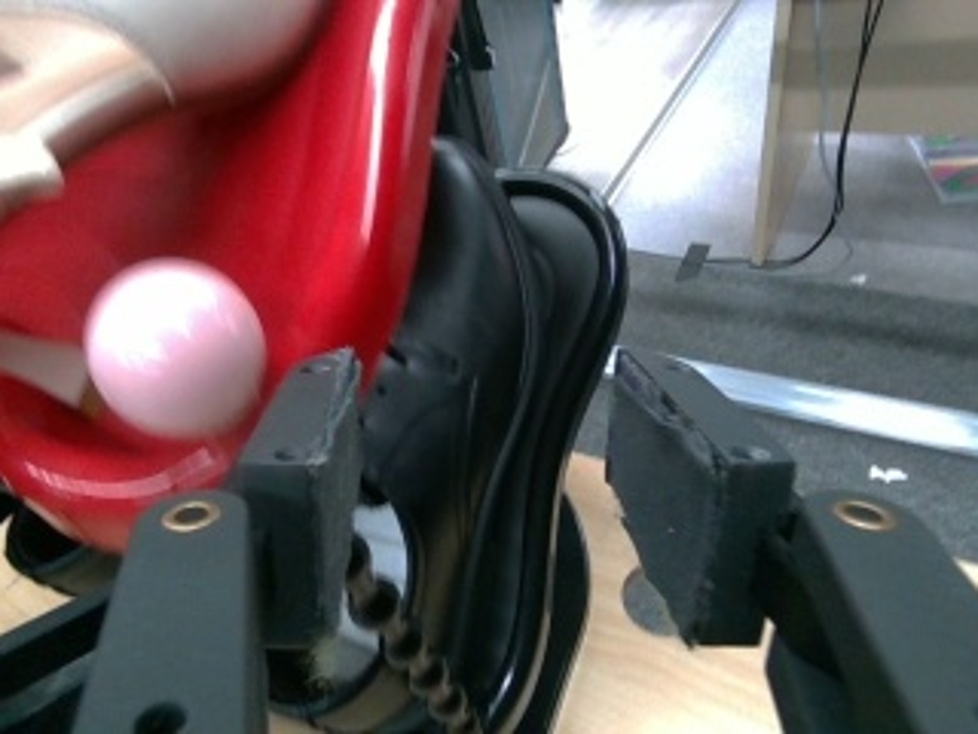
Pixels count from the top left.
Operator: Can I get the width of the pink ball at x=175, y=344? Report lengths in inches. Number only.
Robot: 1.2
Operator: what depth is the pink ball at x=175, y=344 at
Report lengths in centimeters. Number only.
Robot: 11.3
